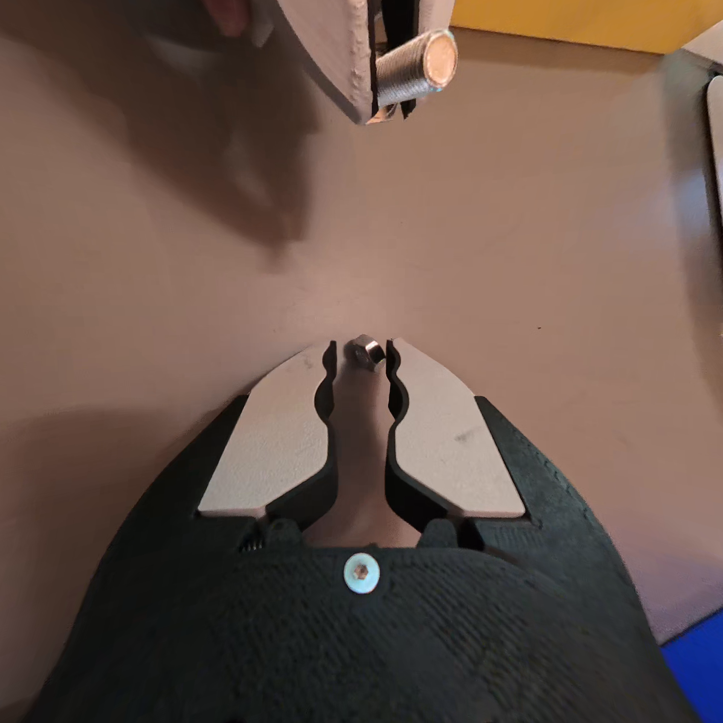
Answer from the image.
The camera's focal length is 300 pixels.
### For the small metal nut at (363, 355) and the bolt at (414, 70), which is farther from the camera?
the small metal nut

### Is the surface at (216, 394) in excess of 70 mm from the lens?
yep

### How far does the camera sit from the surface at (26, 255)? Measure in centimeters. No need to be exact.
11 cm

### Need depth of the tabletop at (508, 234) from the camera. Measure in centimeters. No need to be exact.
19 cm

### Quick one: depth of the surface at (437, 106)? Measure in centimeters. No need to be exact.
18 cm

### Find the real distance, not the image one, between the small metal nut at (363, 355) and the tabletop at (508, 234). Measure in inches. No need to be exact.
5 in

